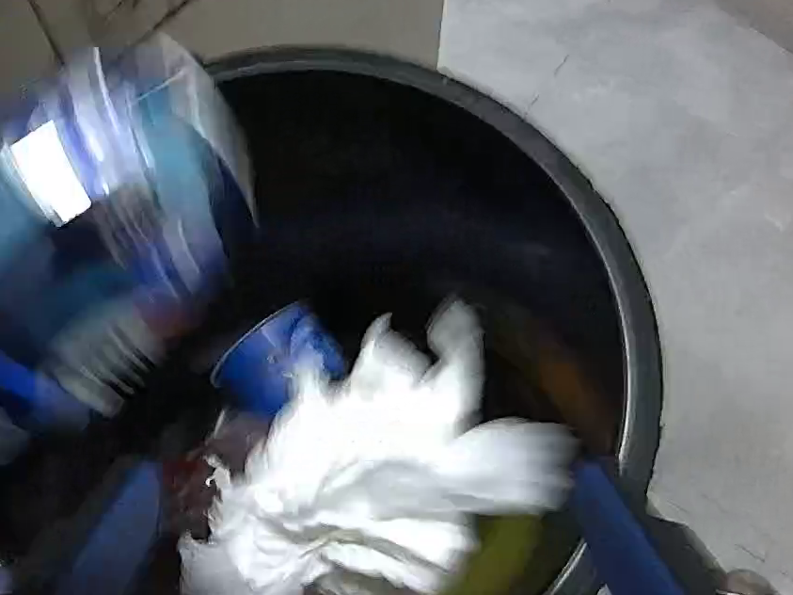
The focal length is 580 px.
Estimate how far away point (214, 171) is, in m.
0.141
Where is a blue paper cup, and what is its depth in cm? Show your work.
Pixel: (256, 371)
Endpoints: (229, 394), (327, 333)
Size in the image = sqrt((327 - 229)^2 + (394 - 333)^2) = 115 px
Real size ≈ 7.6 cm
Depth = focal length * real size / size in the image = 580 * 7.6 / 115 = 38.3 cm
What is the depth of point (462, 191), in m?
0.244
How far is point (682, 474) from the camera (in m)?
0.792
